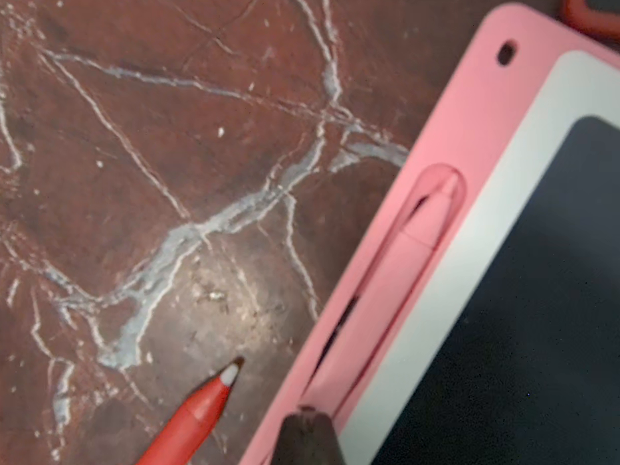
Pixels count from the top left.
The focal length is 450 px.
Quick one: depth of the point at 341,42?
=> Roughly 9.4 cm
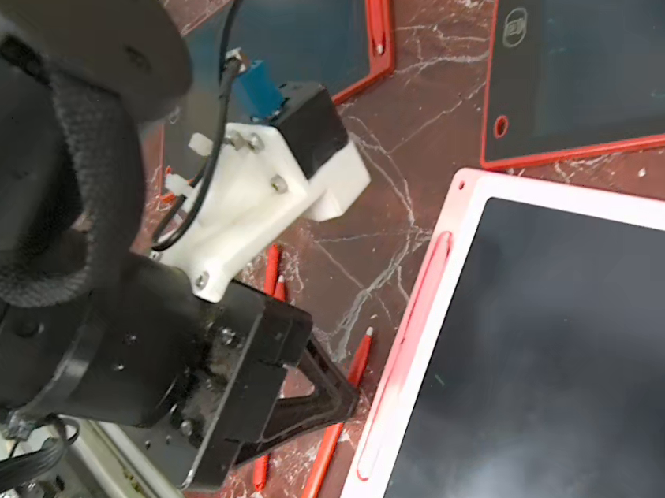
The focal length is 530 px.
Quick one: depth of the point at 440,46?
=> Roughly 31.6 cm
